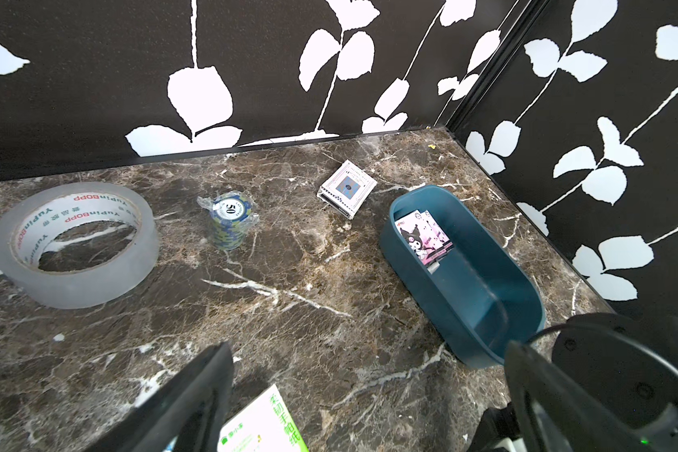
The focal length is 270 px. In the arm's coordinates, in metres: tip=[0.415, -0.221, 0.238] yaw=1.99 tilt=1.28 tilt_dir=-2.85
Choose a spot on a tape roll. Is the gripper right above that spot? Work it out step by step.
Tape roll: pixel (84, 289)
Spot straight below the gripper: (282, 434)
Error right in the picture ~ -0.181 m
Error up in the picture ~ 0.080 m
Picture right, in the arm's axes = (cos(yaw), sin(yaw)) = (cos(1.99), sin(1.99)) = (-0.407, 0.913)
Picture up, in the arm's axes = (-sin(yaw), cos(yaw)) = (-0.913, -0.407)
Move = error right * picture right + error up * picture up = -0.181 * (-0.407, 0.913) + 0.080 * (-0.913, -0.407) = (0.001, -0.198) m
New position = tip + move = (0.415, -0.221) + (0.001, -0.198) = (0.416, -0.419) m
Distance to move = sqrt(0.001**2 + (-0.198)**2) = 0.198 m
Lined up (within 0.02 m)? 0.198 >= 0.02, so no
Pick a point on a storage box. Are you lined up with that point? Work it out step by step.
Storage box: pixel (488, 304)
Spot straight below the gripper: (282, 434)
Error right in the picture ~ 0.292 m
Error up in the picture ~ 0.171 m
Picture right, in the arm's axes = (cos(yaw), sin(yaw)) = (cos(1.99), sin(1.99)) = (-0.407, 0.913)
Picture up, in the arm's axes = (-sin(yaw), cos(yaw)) = (-0.913, -0.407)
Move = error right * picture right + error up * picture up = 0.292 * (-0.407, 0.913) + 0.171 * (-0.913, -0.407) = (-0.275, 0.197) m
New position = tip + move = (0.415, -0.221) + (-0.275, 0.197) = (0.140, -0.024) m
Distance to move = sqrt((-0.275)**2 + 0.197**2) = 0.338 m
Lined up (within 0.02 m)? 0.338 >= 0.02, so no
